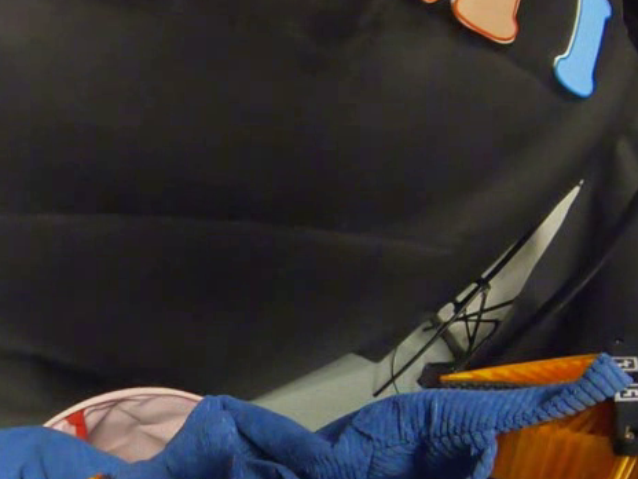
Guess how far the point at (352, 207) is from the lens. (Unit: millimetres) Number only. 468
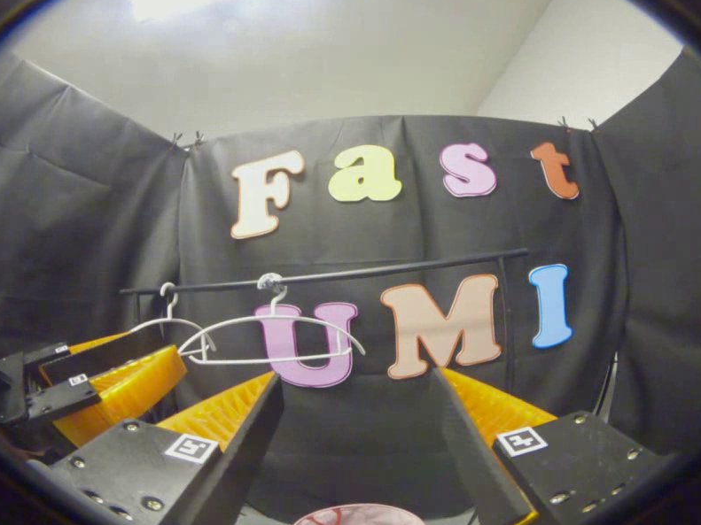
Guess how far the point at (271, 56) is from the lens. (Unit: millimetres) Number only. 1516
